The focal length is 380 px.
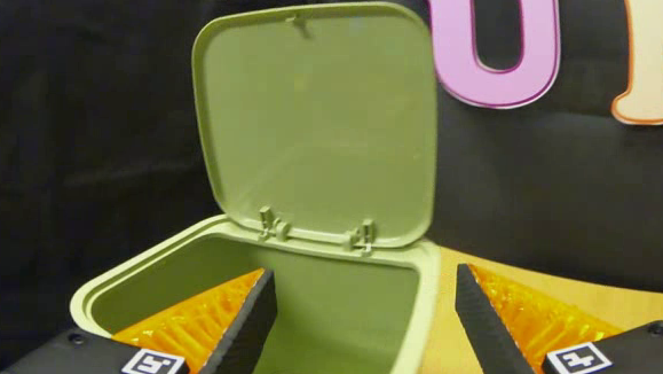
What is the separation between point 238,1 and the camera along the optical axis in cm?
79.8

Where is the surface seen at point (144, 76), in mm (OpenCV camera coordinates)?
(-452, -282, 787)

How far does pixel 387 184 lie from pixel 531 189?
1.445ft

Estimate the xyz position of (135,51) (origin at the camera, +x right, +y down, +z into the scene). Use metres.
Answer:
(-0.473, -0.345, 0.755)

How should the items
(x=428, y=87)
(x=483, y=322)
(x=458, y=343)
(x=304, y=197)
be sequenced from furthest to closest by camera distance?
(x=458, y=343)
(x=304, y=197)
(x=428, y=87)
(x=483, y=322)

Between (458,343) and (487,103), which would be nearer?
(458,343)

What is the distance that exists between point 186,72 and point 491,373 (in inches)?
36.81

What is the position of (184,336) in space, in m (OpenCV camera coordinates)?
(-0.045, 0.053, 0.100)

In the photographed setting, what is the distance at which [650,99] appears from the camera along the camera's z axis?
0.380 m

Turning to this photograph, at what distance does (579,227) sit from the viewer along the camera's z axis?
515mm

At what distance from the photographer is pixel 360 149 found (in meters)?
0.243

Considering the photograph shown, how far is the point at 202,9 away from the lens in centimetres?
77.0

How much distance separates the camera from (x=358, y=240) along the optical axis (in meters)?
0.270

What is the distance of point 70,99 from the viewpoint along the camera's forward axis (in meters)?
0.684

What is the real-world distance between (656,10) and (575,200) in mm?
361

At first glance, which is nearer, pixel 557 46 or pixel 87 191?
pixel 557 46

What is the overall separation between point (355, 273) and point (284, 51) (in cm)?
18.3

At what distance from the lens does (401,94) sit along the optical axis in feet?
0.708

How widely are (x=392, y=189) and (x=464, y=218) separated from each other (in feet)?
1.633

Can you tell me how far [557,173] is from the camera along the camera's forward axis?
0.530 meters

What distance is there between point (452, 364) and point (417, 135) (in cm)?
34.0

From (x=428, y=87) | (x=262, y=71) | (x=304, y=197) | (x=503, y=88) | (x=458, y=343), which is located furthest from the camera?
(x=503, y=88)

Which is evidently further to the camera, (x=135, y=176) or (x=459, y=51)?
(x=135, y=176)
